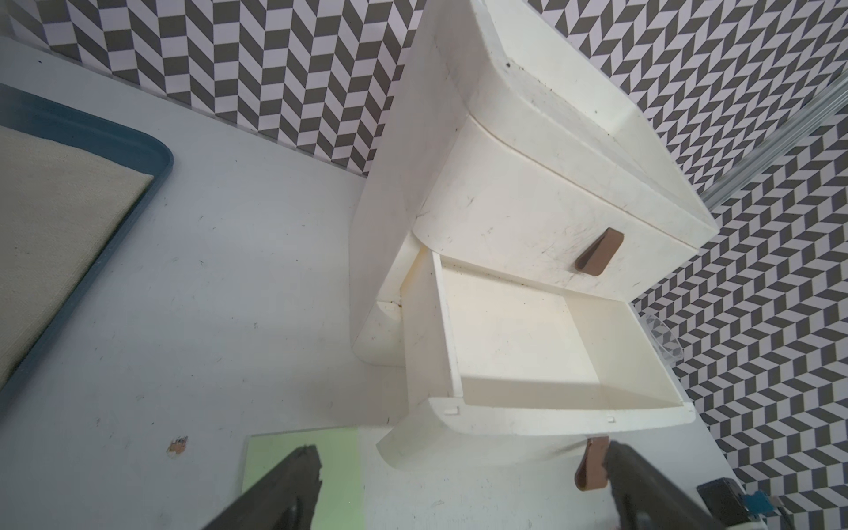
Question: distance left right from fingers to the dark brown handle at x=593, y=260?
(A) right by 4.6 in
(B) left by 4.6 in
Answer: A

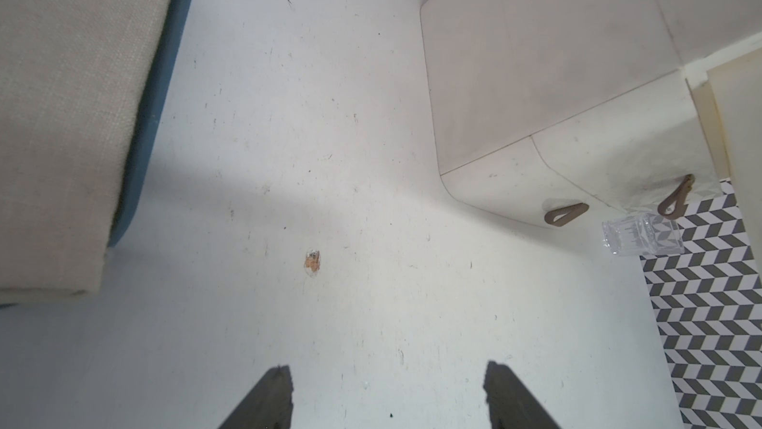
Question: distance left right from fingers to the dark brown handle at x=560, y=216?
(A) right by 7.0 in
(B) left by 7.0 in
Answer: A

